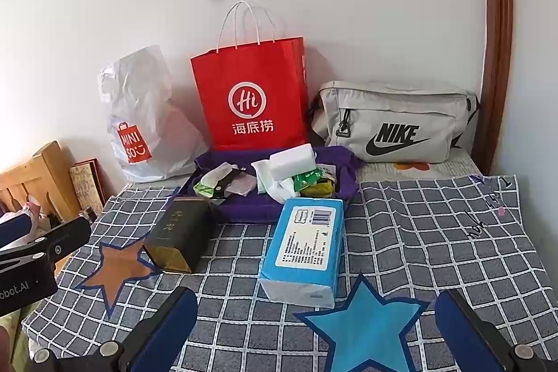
The white Nike bag at (385, 124), the blue pack: which is bigger in real life? the white Nike bag
So to get the blue pack to the white Nike bag at (385, 124), are we moving it closer to the camera or farther from the camera? farther
I need the blue pack at the white Nike bag at (385, 124). Do I move it left or right in the picture? right
In the picture, would the white sponge block at (299, 159) be moved right or left to get to the white Nike bag at (385, 124)? right
